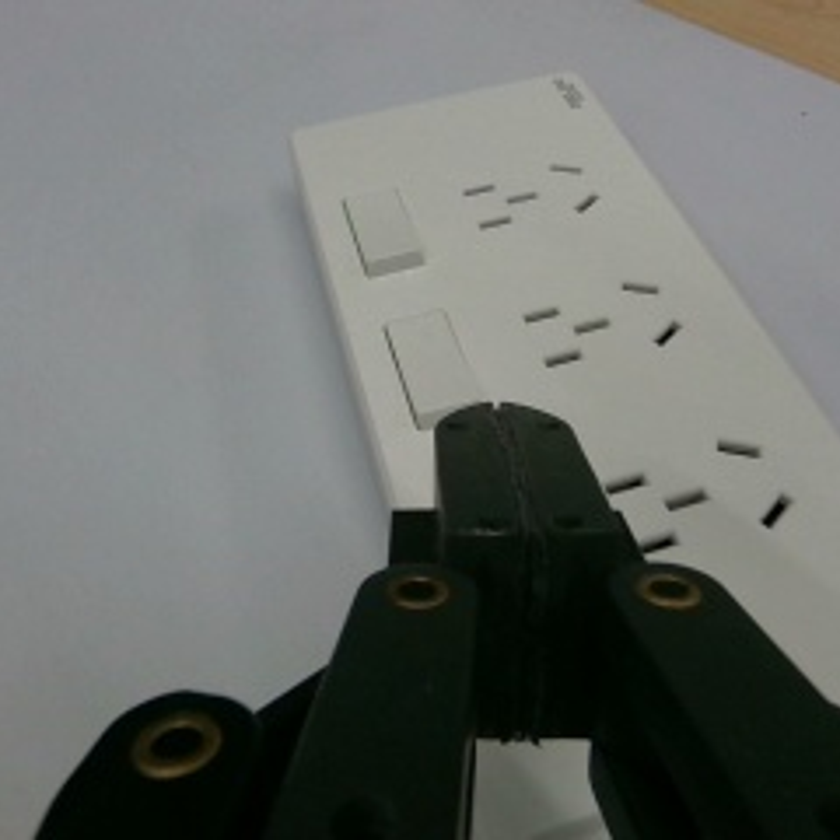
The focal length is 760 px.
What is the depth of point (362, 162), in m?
0.202
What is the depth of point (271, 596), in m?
0.160
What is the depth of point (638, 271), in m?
0.172
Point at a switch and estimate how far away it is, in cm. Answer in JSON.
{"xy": [386, 232], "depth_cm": 18.1}
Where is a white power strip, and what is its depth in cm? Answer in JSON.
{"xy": [530, 288], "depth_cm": 17.1}
